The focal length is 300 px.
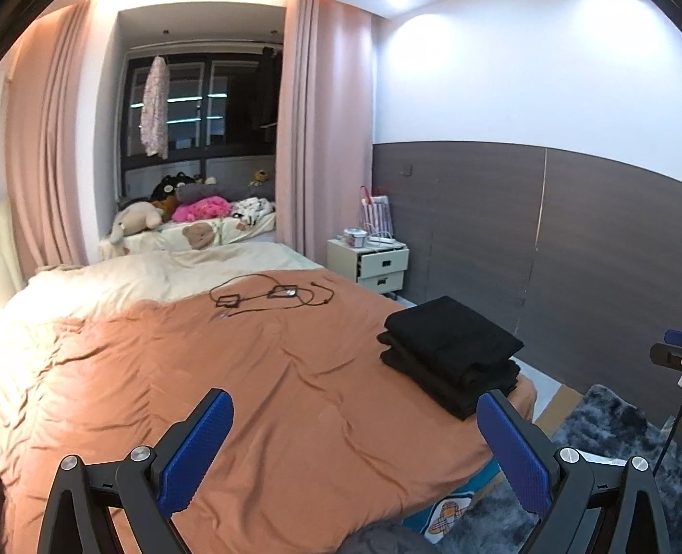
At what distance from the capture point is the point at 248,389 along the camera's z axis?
0.58 metres

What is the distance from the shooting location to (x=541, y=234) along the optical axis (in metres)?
1.15

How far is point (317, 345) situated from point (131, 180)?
2.31 m

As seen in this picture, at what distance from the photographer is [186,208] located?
174.0 centimetres

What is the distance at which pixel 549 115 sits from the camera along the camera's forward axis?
0.98m

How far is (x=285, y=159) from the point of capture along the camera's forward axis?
170.8cm

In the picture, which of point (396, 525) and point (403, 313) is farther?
point (403, 313)

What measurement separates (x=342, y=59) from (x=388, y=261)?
1476 millimetres

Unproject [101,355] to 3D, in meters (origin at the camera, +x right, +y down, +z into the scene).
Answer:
(-0.702, 0.205, 0.632)

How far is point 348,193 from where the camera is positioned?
2029 millimetres

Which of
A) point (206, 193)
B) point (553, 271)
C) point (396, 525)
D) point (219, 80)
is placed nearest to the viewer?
point (396, 525)

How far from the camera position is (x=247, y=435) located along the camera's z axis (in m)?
0.45

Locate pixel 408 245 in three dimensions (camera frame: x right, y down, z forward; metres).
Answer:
(0.451, -0.218, 1.955)

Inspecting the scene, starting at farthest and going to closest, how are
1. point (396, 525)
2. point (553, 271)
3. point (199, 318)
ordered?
point (553, 271)
point (199, 318)
point (396, 525)

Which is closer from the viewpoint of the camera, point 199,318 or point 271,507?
point 271,507

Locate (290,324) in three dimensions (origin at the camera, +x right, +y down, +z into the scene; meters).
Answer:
(-0.148, 0.136, 0.847)

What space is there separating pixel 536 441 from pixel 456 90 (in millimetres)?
1875

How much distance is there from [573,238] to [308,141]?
62.17 inches

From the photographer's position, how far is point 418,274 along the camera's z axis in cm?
191.7

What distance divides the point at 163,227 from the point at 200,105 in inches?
53.64

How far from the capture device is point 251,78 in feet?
7.36

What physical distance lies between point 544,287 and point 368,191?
1327 mm

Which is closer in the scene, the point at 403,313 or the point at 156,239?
the point at 403,313
